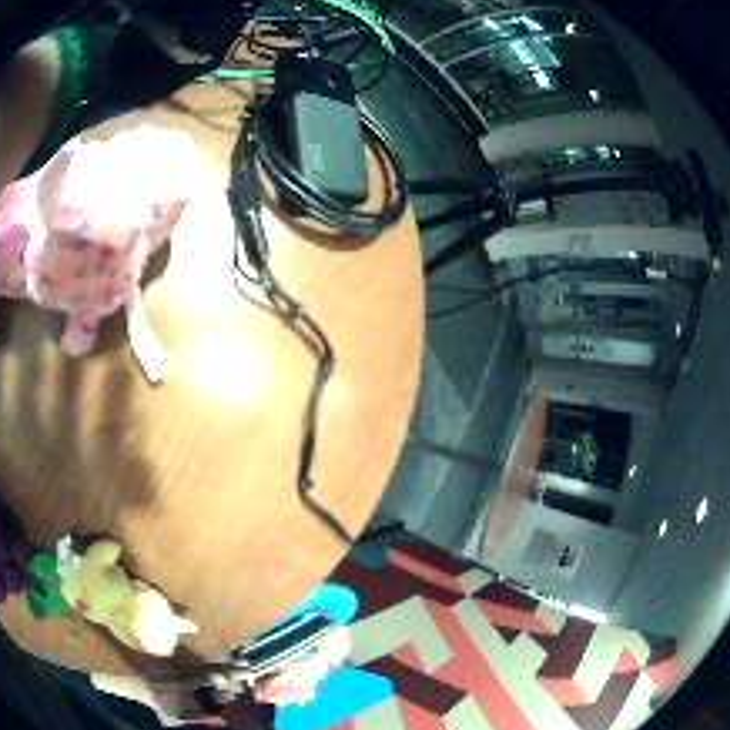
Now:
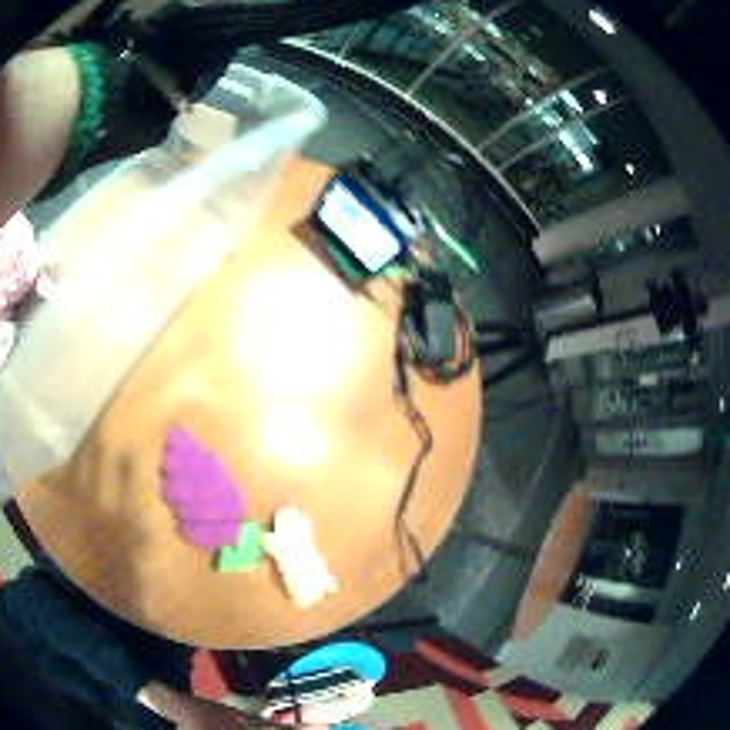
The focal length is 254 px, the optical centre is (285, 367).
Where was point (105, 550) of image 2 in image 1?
out of view
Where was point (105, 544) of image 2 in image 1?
out of view
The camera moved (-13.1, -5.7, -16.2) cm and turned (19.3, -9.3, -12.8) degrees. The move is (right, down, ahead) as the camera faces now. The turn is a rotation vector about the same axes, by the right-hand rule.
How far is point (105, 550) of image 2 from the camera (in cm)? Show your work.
Same point in image 1: out of view, so can't triangulate
Depth ~ 19.9 cm
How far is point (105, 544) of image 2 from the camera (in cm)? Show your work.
Same point in image 1: out of view, so can't triangulate
Depth ~ 20.1 cm
